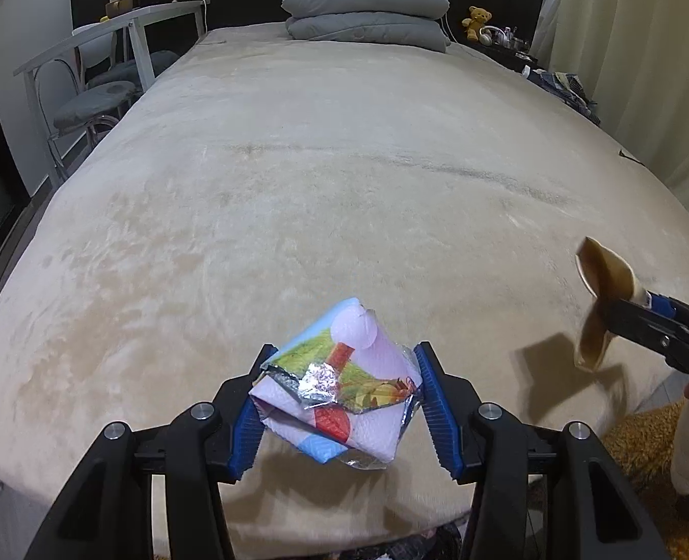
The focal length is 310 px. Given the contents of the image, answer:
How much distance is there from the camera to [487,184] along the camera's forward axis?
1.136 ft

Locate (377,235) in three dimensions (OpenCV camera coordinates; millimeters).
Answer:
(29, -39, 275)

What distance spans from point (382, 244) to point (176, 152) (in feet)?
0.918

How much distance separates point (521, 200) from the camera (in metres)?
0.337

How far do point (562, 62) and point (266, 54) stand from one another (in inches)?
68.59

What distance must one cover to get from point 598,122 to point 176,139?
1.833 metres

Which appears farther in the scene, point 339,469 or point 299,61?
point 299,61

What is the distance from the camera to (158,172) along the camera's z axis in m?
0.299

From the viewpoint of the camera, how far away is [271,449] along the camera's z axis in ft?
0.537

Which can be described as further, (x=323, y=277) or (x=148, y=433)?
(x=323, y=277)

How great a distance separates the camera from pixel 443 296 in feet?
0.796

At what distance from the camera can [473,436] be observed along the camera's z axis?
0.070m

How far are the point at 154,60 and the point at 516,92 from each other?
1661 millimetres

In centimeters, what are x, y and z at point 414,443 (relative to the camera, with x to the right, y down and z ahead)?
(4.3, 10.2, 17.5)

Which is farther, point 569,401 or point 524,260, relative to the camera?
point 524,260

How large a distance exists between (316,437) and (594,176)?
652 mm

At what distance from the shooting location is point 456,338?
222mm

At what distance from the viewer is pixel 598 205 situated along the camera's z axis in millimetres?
363

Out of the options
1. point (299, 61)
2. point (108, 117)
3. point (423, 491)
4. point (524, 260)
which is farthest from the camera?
point (108, 117)

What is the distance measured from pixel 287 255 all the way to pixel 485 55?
1810 millimetres

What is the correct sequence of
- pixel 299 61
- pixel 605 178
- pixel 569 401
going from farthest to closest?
pixel 299 61
pixel 605 178
pixel 569 401

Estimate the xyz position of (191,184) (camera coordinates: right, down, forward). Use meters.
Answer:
(-0.160, -0.100, 0.292)

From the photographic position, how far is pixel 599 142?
2.040 ft
